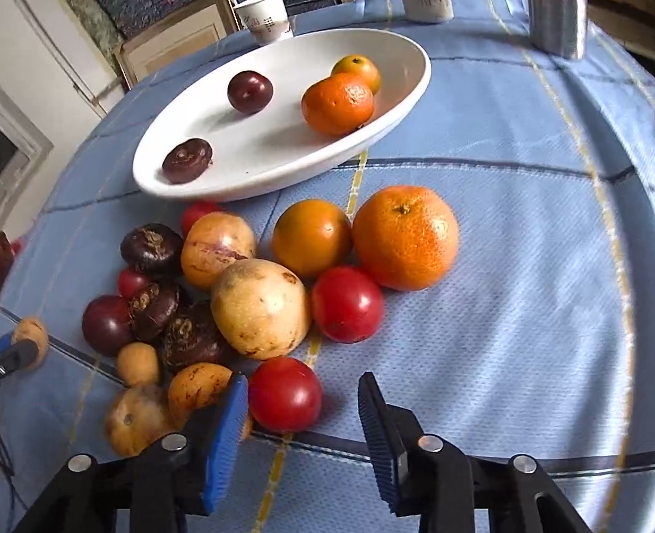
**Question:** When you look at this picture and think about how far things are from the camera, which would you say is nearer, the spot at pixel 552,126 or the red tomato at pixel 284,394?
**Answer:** red tomato at pixel 284,394

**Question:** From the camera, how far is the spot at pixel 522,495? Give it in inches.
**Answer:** 2.0

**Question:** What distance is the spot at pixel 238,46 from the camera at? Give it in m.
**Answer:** 0.459

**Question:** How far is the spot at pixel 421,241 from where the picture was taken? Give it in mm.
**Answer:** 123

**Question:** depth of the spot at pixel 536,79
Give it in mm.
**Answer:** 217

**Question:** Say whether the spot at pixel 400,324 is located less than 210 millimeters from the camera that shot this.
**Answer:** Yes

